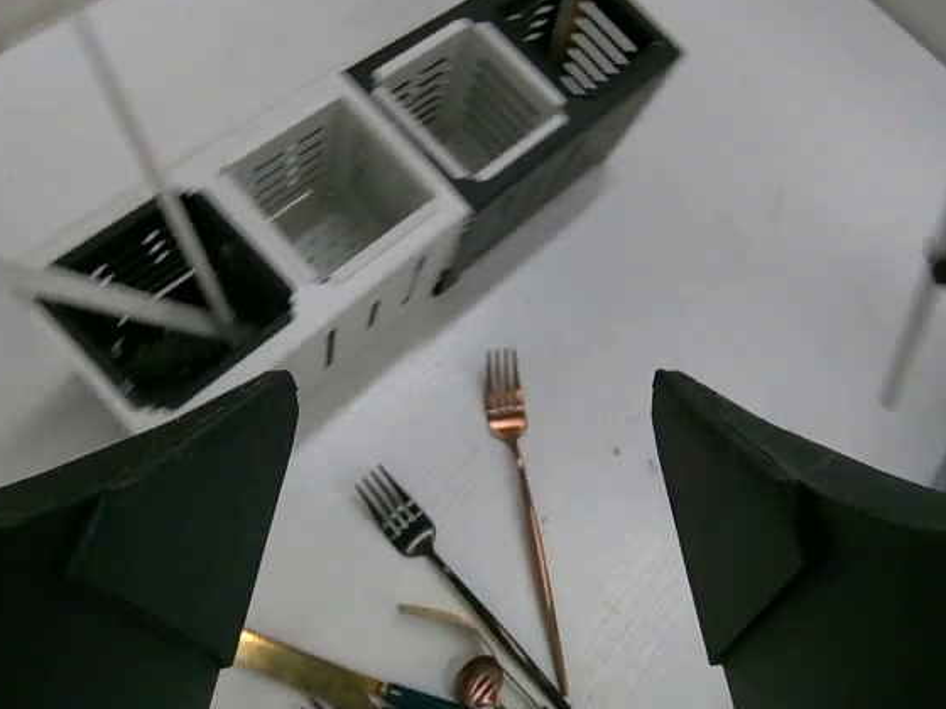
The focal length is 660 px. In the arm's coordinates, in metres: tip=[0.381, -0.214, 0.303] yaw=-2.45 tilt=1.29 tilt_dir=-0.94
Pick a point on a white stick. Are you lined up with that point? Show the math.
White stick: at (59, 286)
Where the gripper would land if it went straight down: (386, 511)
Offset right in the image: about -0.153 m
Offset up in the image: about 0.076 m
Image right, in the arm's axes = (cos(yaw), sin(yaw)) = (cos(-2.45), sin(-2.45)) = (-0.770, -0.638)
Image up, in the arm's axes = (-sin(yaw), cos(yaw)) = (0.638, -0.770)
Move = offset right * image right + offset up * image up = -0.153 * (-0.770, -0.638) + 0.076 * (0.638, -0.770) = (0.166, 0.039) m
Target = tip + move = (0.381, -0.214) + (0.166, 0.039) = (0.547, -0.175) m
Length of the move = sqrt(0.166^2 + 0.039^2) = 0.171 m
Lined up (within 0.02 m)? 0.171 >= 0.02, so no
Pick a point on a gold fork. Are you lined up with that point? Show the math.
Gold fork: at (507, 412)
Where the gripper would land if it went straight down: (386, 511)
Offset right in the image: about 0.076 m
Offset up in the image: about 0.065 m
Image right, in the arm's axes = (cos(yaw), sin(yaw)) = (cos(-2.45), sin(-2.45)) = (-0.770, -0.638)
Image up, in the arm's axes = (-sin(yaw), cos(yaw)) = (0.638, -0.770)
Move = offset right * image right + offset up * image up = 0.076 * (-0.770, -0.638) + 0.065 * (0.638, -0.770) = (-0.017, -0.099) m
Target = tip + move = (0.381, -0.214) + (-0.017, -0.099) = (0.364, -0.313) m
Length of the move = sqrt((-0.017)^2 + (-0.099)^2) = 0.100 m
Lined up (within 0.02 m)? 0.100 >= 0.02, so no
